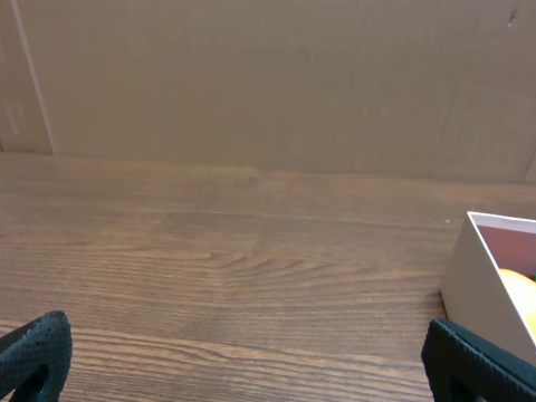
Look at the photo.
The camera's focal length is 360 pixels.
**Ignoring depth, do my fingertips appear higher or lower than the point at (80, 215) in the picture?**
In the picture, the fingertips appear lower than the point at (80, 215).

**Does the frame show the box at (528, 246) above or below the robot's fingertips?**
In the frame, the box at (528, 246) is above the robot's fingertips.

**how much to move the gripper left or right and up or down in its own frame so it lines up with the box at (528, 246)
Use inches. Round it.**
Move 10 inches right and 4 inches down.

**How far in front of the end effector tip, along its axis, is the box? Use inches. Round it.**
Close to 8 inches.

